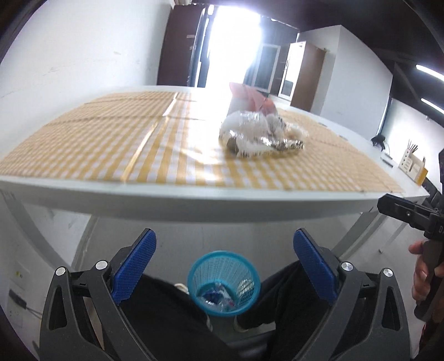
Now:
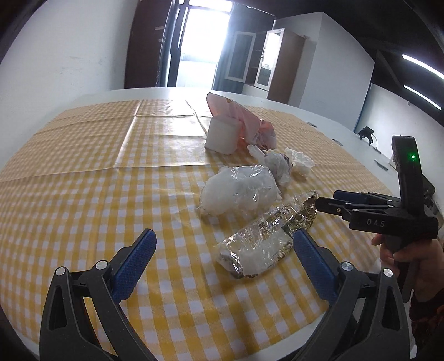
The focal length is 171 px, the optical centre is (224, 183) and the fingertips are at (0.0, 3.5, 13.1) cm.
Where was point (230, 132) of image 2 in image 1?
[244, 105]
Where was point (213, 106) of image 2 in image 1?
[233, 89]
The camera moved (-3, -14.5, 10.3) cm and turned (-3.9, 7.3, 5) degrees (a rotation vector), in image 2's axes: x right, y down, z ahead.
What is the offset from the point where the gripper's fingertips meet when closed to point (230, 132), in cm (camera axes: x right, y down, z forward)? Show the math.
Same point in image 1: (244, 105)
Lens distortion: too large to triangulate
Depth by eye: about 30.9 cm
Right of the camera: about 1.1 cm
Down from the camera: about -9.4 cm
From the fingertips = (right, down, depth) - fingertips = (1.1, -9.4, 30.9) - (0.0, 3.5, 13.1) = (1.1, -12.9, 17.8) cm
Between the fingers? no
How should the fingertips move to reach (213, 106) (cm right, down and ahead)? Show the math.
Same point in image 1: (233, 89)
Lens distortion: too large to triangulate
Depth by eye: about 31.9 cm
Right of the camera: about -2.1 cm
Down from the camera: about -15.4 cm
From the fingertips = (right, down, depth) - fingertips = (-2.1, -15.4, 31.9) - (0.0, 3.5, 13.1) = (-2.1, -18.9, 18.8) cm
Between the fingers? no
